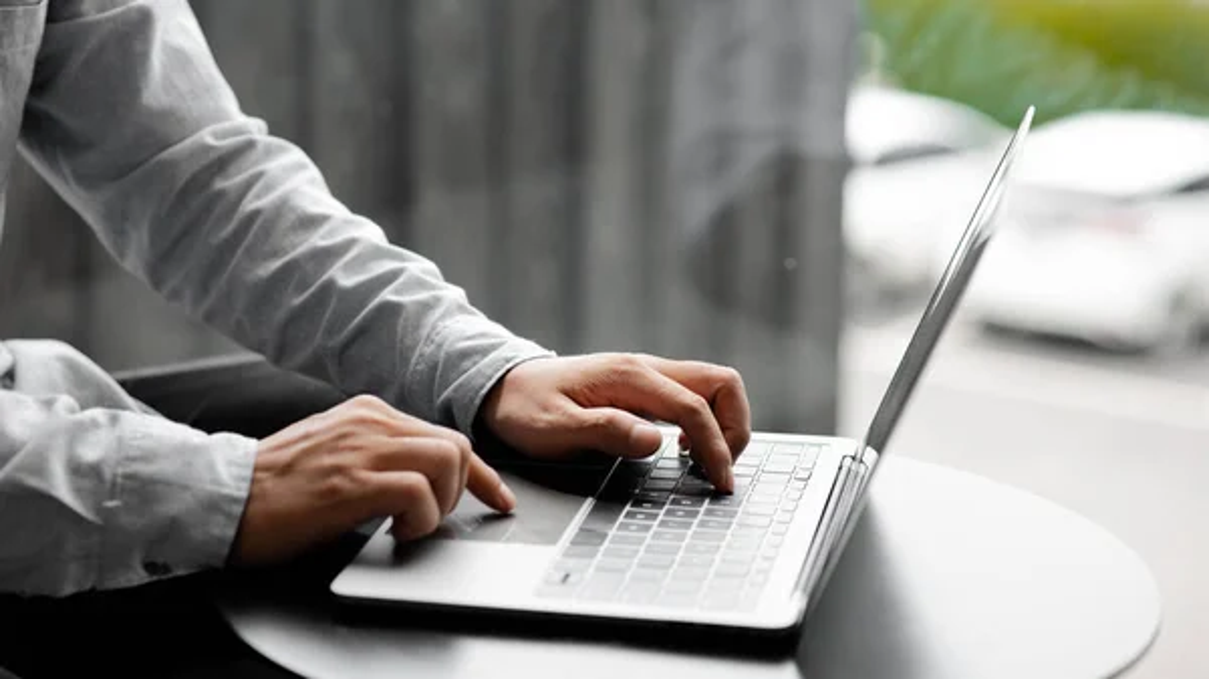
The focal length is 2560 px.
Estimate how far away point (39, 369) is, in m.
1.47
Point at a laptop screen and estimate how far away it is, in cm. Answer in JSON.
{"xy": [921, 349], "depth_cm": 122.8}
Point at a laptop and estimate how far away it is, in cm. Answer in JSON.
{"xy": [669, 512], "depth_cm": 128.9}
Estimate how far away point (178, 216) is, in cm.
155.9
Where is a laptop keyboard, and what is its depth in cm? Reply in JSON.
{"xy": [686, 530], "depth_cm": 126.2}
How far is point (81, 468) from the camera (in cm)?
125.6
